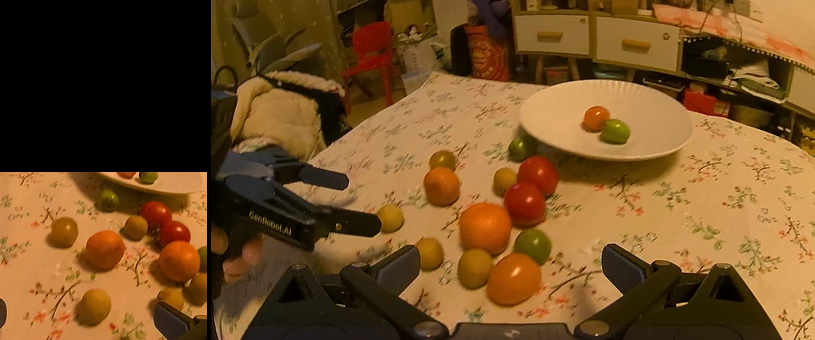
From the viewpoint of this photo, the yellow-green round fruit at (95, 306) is 17.1 centimeters away.
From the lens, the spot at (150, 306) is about 20.3 centimeters away.
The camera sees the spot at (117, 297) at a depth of 20.5 centimeters.
